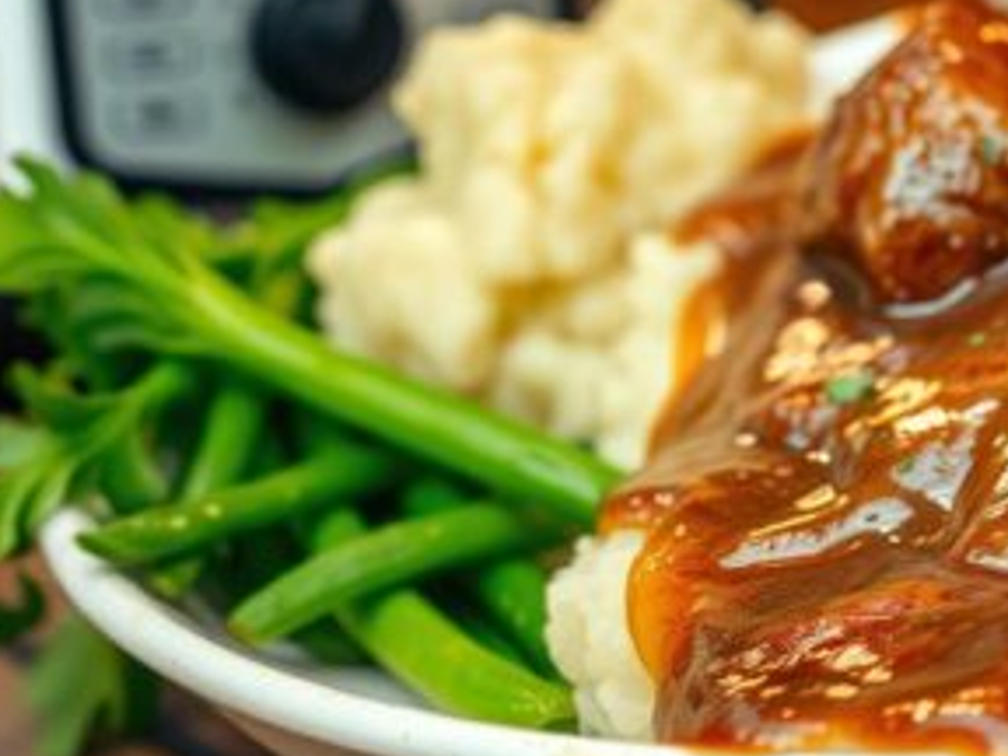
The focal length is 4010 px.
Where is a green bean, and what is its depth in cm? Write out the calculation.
Position in the image: (239, 509)
Endpoints: (92, 551), (390, 463)
Size in pixels = √((390 - 92)² + (551 - 463)²) = 311 px
True size ≈ 4.7 cm
Distance = focal length × true size / size in pixels = 4010 × 4.7 / 311 = 60.6 cm
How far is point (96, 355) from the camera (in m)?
0.65
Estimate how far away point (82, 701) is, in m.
0.64
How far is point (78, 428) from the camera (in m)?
0.62
